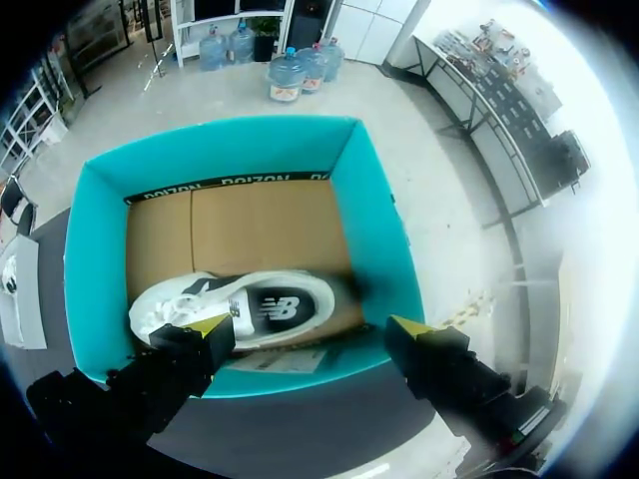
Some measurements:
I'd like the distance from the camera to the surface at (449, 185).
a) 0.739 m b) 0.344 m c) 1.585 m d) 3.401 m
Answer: c
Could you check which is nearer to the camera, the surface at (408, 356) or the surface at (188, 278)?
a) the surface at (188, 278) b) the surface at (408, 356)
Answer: b
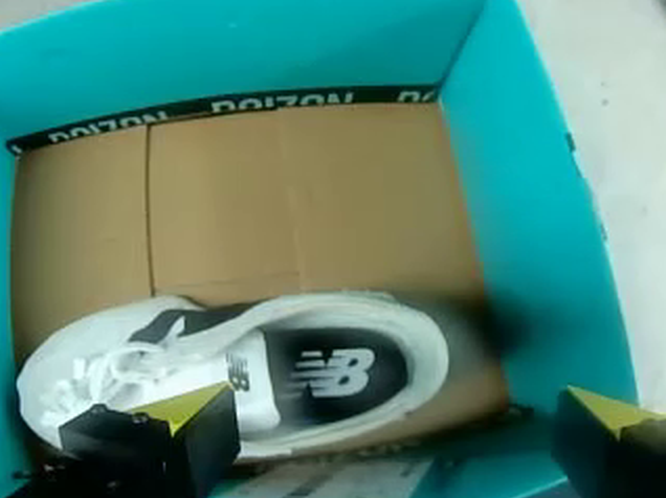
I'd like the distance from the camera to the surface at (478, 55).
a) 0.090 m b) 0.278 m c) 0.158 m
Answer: b
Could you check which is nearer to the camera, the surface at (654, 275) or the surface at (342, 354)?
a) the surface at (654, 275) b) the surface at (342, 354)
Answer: b
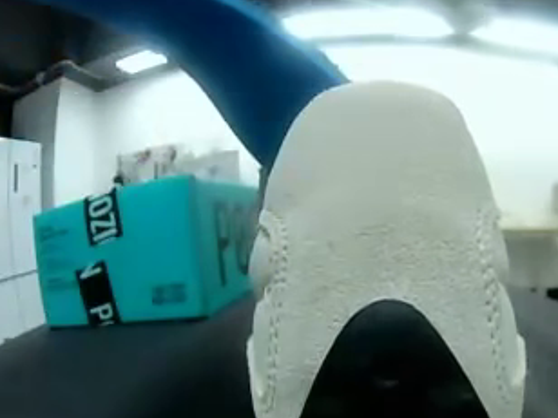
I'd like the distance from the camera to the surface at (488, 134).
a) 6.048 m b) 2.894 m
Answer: b
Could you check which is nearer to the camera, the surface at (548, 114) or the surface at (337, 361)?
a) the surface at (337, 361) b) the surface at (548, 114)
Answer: a
